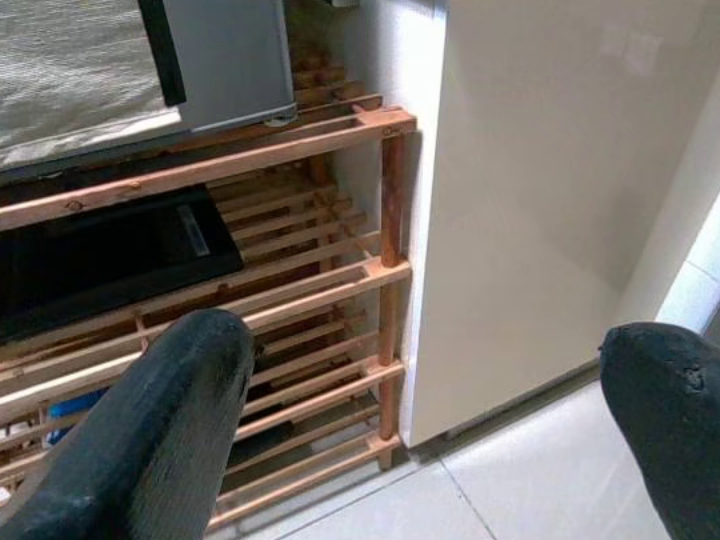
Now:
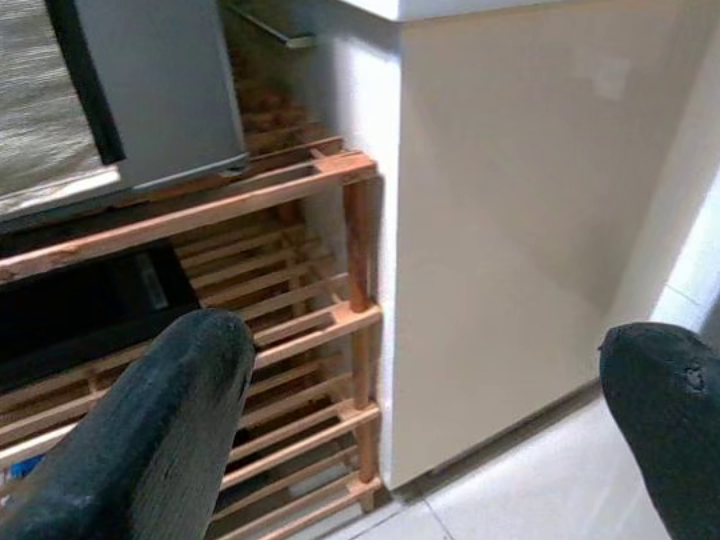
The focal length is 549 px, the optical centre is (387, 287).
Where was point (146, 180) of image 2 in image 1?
[203, 123]
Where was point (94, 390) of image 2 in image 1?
[141, 327]
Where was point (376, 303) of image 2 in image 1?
[407, 259]
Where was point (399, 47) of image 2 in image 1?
[445, 2]
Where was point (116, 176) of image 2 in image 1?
[177, 117]
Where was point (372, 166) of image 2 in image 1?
[412, 120]
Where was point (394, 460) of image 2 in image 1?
[413, 421]
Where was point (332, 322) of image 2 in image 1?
[364, 275]
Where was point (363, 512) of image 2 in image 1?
[380, 470]
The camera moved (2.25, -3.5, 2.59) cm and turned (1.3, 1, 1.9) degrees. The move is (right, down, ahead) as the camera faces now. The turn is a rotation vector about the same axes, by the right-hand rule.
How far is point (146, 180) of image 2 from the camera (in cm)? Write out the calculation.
Same point in image 1: (203, 123)
Lens distortion: small
With the camera's turn undone = (203, 123) rotated by (-1.3, -1, -1.9) degrees = (188, 142)
Disparity in x = 188 - 146 = 42 px
Pixels from centre = 188 - 387 = -199 px
Depth = (focal length · move right - pixels from centre · move ahead) / disparity = (549 · 2.25 - (-199) · 2.59) / 42 = (1235.25 - (-515.41)) / 42 = 1750.66 / 42 = 41.7 cm
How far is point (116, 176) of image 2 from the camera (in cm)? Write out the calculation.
Same point in image 1: (177, 117)
Lens distortion: small
With the camera's turn undone = (177, 117) rotated by (-1.3, -1, -1.9) degrees = (162, 137)
Disparity in x = 162 - 116 = 46 px
Pixels from centre = 162 - 387 = -225 px
Depth = (focal length · move right - pixels from centre · move ahead) / disparity = (549 · 2.25 - (-225) · 2.59) / 46 = (1235.25 - (-582.75)) / 46 = 1818 / 46 = 39.5 cm
